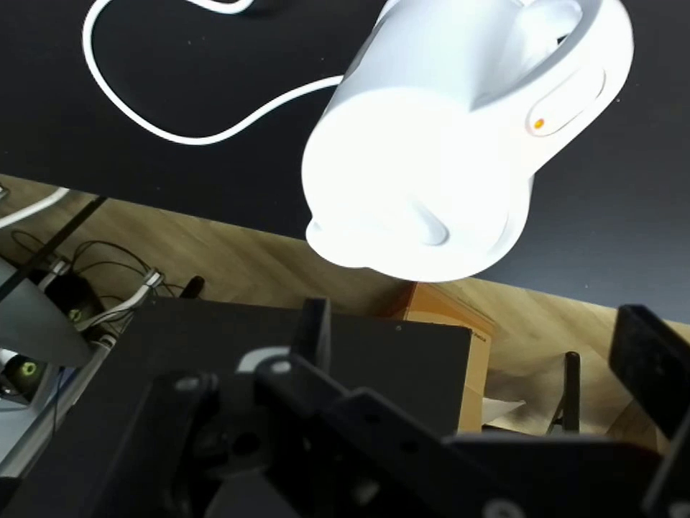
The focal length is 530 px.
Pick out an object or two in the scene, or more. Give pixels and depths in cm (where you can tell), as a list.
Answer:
- white cord (196, 139)
- switch (569, 101): 21.9 cm

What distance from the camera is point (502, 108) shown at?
22.8cm

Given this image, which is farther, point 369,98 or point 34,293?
point 34,293

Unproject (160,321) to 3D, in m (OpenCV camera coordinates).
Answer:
(-0.333, 0.114, 0.978)

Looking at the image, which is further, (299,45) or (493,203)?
(299,45)

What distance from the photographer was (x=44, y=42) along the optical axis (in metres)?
0.51

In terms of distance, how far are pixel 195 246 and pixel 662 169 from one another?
1.75 m

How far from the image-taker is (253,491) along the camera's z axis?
706 millimetres

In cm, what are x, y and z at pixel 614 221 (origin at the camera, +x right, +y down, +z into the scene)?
(23.8, -3.3, 45.2)

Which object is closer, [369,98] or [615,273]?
[369,98]

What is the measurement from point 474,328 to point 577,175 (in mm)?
1333

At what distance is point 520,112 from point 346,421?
179 millimetres

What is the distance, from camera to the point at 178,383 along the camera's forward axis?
0.11m

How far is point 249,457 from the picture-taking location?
4.56 inches

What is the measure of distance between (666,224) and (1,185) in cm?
228.1

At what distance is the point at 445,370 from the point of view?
31.49 inches

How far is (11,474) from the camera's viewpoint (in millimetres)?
2219

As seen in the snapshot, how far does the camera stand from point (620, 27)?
0.761ft
